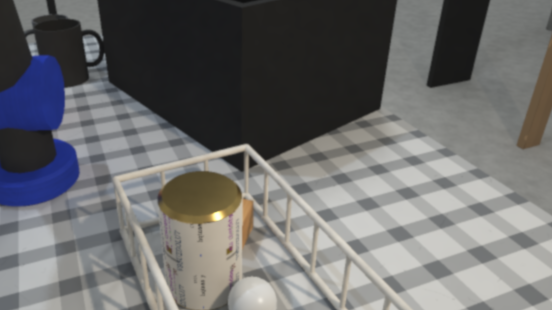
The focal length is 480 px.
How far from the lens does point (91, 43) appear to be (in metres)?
1.075

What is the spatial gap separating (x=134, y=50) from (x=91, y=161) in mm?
214

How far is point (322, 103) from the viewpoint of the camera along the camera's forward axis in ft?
2.308

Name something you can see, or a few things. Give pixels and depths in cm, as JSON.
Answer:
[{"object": "ball", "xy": [252, 302], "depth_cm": 40.9}, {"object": "can", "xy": [201, 238], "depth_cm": 39.5}, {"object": "mug", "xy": [67, 48], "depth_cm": 82.4}]

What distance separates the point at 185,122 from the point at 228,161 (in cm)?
10.6

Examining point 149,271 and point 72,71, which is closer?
point 149,271

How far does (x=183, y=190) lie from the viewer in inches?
16.36

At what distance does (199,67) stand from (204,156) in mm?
159

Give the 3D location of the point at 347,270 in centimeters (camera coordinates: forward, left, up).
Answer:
(42.3, -5.9, -9.8)

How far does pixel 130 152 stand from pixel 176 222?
1.036 feet

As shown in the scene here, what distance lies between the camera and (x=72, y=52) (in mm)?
833

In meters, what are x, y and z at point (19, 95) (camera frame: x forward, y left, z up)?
(0.497, 0.281, 0.065)

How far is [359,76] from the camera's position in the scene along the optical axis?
0.740m

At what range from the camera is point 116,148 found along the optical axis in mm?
680

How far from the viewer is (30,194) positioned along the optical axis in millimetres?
547

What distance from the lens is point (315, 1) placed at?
1.986 ft
